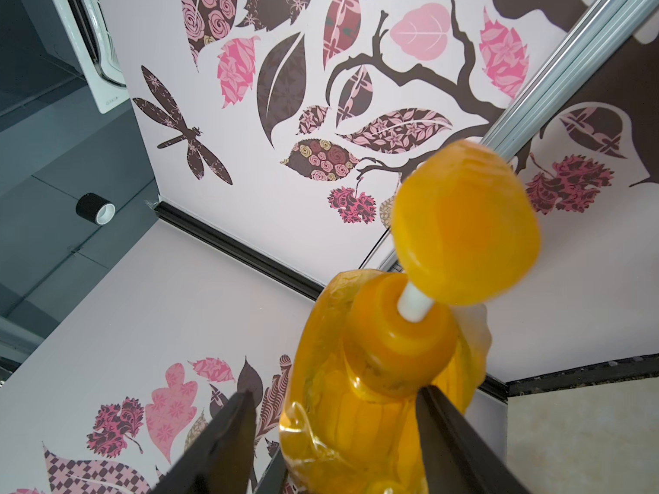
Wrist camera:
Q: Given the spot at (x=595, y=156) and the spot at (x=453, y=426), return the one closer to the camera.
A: the spot at (x=453, y=426)
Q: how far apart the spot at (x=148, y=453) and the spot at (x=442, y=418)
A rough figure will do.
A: about 637 mm
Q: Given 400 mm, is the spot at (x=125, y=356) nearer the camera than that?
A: no
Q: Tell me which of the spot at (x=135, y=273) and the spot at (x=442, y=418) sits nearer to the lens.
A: the spot at (x=442, y=418)
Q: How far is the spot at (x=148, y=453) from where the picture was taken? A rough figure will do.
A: about 523 mm
